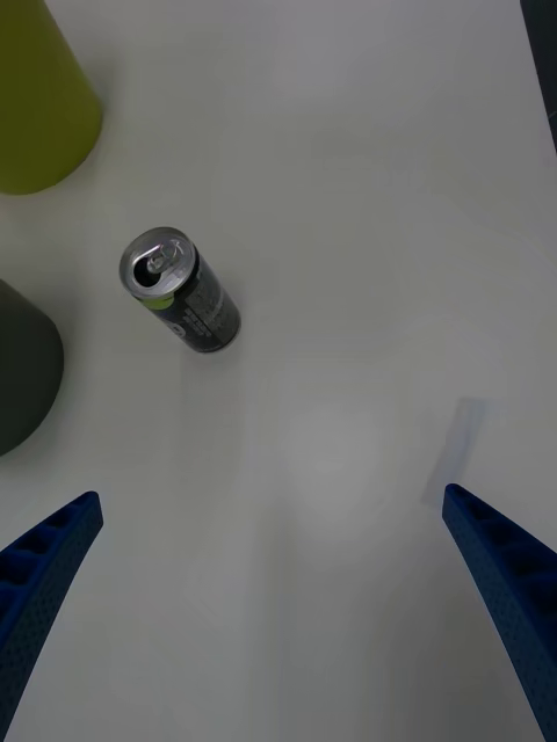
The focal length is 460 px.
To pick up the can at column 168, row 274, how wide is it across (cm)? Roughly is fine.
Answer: I'd put it at 5 cm.
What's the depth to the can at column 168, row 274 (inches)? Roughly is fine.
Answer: 11 in from the camera.
